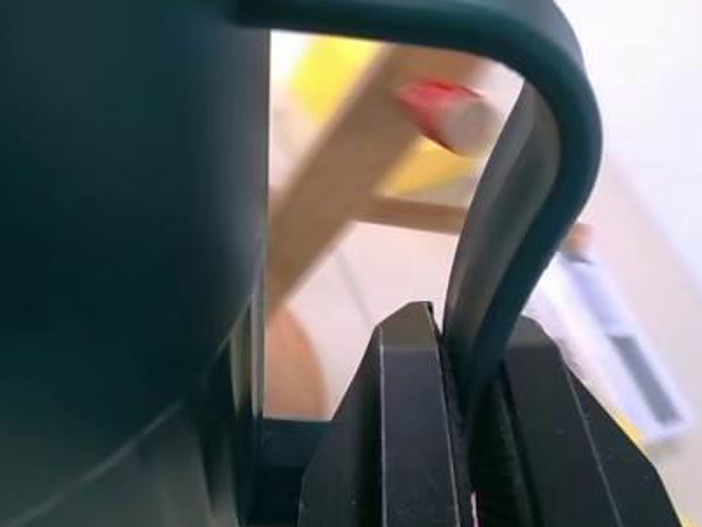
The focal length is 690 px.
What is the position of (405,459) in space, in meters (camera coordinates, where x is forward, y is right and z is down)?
(0.062, 0.005, 0.018)

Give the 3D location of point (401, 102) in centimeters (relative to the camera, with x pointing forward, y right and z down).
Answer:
(16.0, 1.2, -3.7)

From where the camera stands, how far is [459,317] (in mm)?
76

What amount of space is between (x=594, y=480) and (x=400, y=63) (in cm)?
11.4

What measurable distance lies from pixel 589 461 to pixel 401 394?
0.062 feet

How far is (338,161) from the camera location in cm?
17.6

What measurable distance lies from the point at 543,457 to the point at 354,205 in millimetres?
129

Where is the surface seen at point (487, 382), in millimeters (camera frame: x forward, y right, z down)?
(72, 15, 13)

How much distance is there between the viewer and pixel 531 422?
6.6 centimetres

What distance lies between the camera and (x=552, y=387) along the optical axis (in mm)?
70

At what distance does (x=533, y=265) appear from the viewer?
65 millimetres

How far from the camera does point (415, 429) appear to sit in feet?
0.21

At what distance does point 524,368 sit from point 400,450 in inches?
0.69

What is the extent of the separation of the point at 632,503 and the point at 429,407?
0.02 meters

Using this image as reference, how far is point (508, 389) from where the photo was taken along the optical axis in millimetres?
70

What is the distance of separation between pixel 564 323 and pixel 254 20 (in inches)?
14.45

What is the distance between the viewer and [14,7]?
0.169 feet

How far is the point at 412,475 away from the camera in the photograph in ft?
0.20
